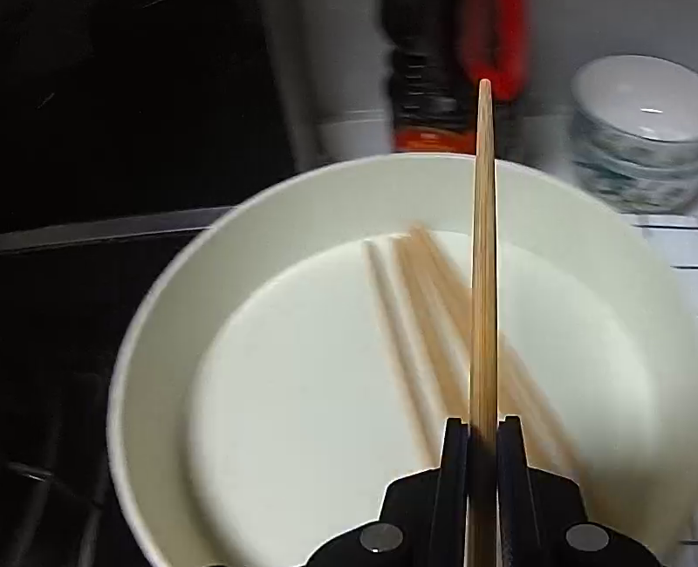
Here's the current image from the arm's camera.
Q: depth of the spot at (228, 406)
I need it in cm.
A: Roughly 29.4cm.
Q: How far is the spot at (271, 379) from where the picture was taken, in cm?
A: The camera is 30.2cm from the spot at (271, 379).
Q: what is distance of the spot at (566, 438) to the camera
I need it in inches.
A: It's about 9.6in away.
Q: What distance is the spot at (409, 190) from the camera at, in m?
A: The spot at (409, 190) sits about 0.338m away.
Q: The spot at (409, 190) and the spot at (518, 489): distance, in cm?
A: 26.9cm or so.
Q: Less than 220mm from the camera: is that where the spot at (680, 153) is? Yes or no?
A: No.
